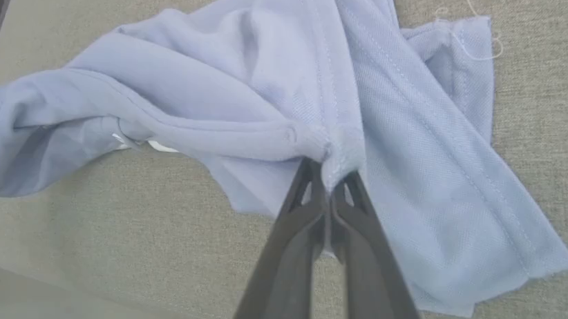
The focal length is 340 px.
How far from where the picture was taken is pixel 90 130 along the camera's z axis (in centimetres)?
26.8

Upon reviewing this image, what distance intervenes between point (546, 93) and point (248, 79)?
14.3 cm

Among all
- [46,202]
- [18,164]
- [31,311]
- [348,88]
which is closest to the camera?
[348,88]

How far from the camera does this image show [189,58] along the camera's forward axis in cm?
19.2

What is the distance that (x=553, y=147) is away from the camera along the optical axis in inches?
5.37

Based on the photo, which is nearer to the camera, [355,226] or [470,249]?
[355,226]

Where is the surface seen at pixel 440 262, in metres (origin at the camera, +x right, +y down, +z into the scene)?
(0.069, 0.045, 0.148)

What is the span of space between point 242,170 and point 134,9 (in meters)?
0.240

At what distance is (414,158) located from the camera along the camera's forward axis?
0.499 feet

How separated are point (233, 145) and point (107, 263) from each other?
0.216 m

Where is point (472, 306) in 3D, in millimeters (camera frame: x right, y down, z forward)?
(82, 64, 146)

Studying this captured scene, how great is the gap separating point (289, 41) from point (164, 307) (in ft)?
0.679

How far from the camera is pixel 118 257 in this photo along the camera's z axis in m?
0.286

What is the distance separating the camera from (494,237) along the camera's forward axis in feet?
0.458

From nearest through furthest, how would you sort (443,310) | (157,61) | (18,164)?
(443,310), (157,61), (18,164)

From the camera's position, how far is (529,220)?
133 millimetres

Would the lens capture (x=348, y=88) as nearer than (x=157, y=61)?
Yes

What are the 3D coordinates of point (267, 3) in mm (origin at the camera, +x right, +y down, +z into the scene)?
(-8, -83, 177)

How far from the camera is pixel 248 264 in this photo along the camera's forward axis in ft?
0.697

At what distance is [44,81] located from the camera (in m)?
0.249

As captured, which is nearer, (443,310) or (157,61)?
(443,310)

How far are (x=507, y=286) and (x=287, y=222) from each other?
11.7 cm

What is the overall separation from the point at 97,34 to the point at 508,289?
38.5cm
